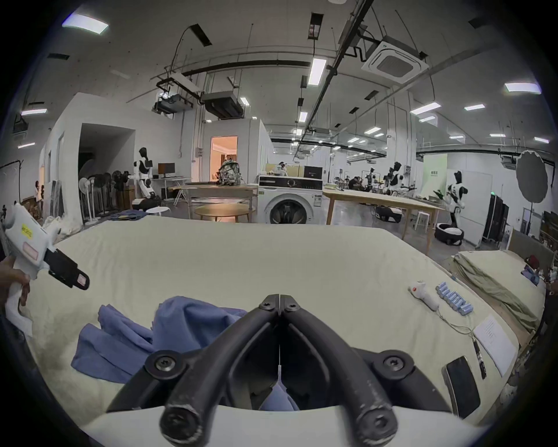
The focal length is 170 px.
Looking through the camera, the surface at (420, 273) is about 47 cm away.
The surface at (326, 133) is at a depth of 755 cm.
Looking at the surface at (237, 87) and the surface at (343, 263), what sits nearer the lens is the surface at (343, 263).
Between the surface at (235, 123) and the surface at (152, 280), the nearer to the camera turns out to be the surface at (152, 280).
